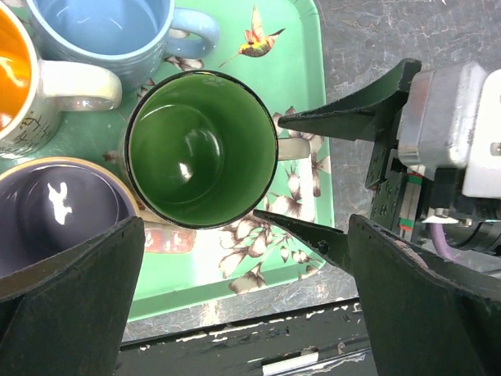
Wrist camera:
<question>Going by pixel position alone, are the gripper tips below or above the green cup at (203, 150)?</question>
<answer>Below.</answer>
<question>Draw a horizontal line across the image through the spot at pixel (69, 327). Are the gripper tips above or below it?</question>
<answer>Above.</answer>
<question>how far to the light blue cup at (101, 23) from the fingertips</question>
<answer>24.4 cm.</answer>
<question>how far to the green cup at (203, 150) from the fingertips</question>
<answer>18.8 cm.</answer>
